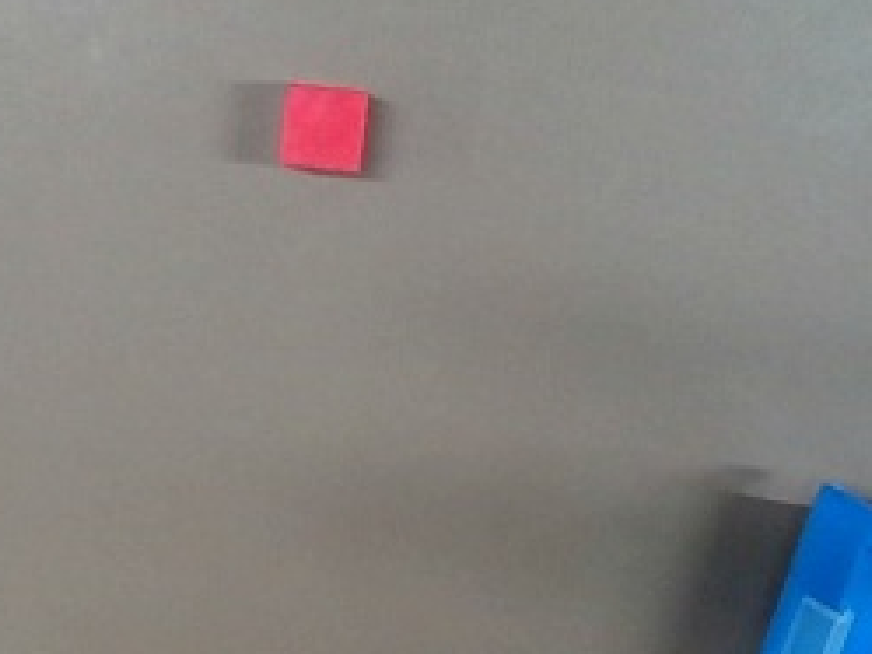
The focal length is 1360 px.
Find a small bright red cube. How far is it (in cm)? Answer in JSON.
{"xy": [323, 117], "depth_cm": 59.0}
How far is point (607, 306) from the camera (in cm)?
62.1
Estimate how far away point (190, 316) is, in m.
0.626
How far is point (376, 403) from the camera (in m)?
0.632
